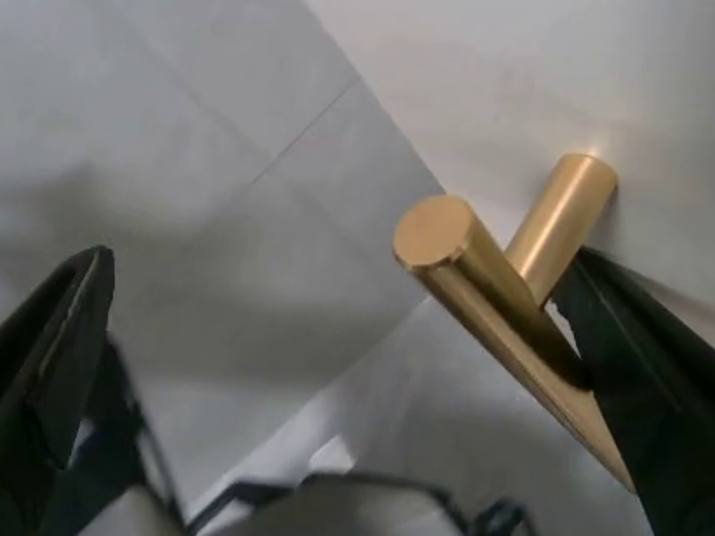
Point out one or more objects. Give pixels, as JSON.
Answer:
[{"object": "handle", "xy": [501, 300]}]

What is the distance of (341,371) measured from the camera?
89.4 centimetres

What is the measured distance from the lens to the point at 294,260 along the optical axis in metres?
0.720

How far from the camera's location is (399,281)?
2.688 ft

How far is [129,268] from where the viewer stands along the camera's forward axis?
645 millimetres

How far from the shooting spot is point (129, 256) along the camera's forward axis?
635mm

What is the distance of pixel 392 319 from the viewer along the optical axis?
86.0 centimetres

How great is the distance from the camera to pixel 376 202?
71.3cm
